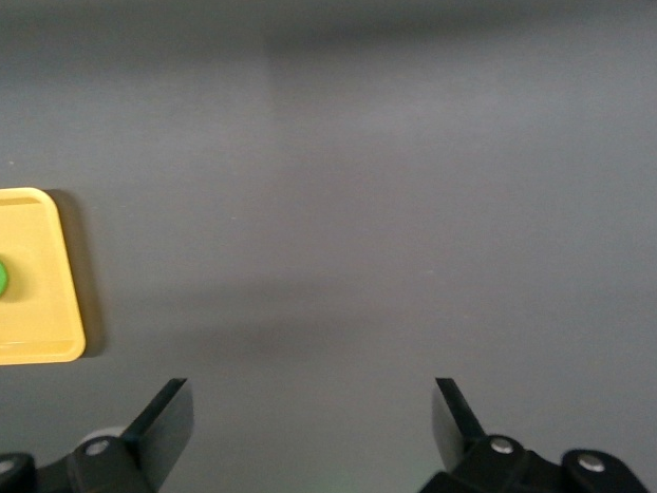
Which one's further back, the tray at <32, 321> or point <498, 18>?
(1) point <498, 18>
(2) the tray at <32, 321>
2
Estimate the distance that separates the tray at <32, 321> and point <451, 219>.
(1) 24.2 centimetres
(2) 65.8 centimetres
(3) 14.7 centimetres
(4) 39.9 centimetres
2
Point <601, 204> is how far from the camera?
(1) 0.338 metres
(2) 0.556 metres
2
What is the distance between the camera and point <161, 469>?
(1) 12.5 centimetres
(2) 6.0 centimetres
1
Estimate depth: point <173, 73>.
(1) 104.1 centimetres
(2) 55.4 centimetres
2
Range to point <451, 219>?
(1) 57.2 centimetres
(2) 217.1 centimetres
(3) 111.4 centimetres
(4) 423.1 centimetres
1
